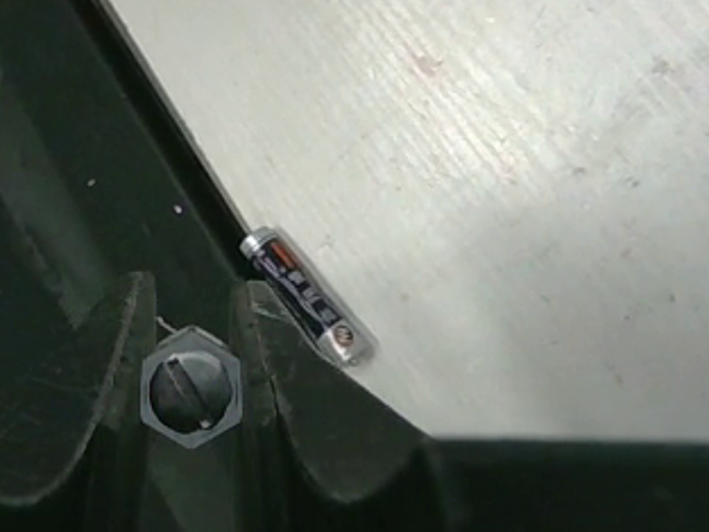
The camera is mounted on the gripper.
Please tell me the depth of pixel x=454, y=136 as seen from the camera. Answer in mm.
219

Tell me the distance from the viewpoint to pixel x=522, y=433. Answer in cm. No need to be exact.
22

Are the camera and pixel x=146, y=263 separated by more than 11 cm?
Yes.

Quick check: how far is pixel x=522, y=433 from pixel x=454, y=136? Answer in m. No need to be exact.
0.07

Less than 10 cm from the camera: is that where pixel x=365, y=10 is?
No.

